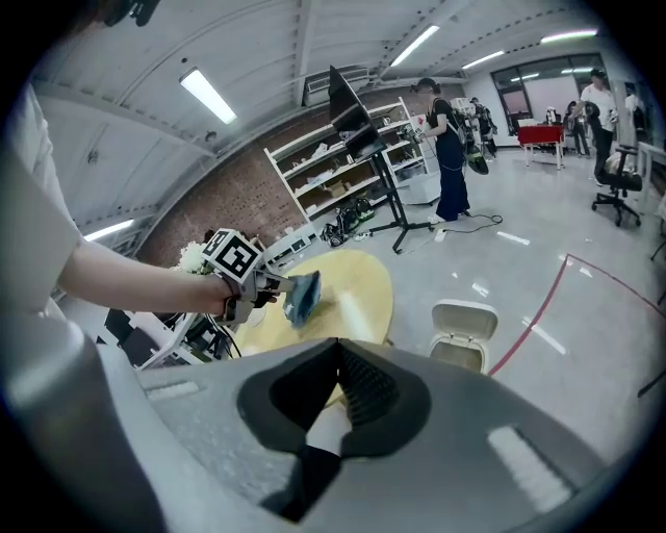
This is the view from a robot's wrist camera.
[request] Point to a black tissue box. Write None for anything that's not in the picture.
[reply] None
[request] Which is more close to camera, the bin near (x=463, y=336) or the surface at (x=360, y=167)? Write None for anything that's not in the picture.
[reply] the bin near (x=463, y=336)
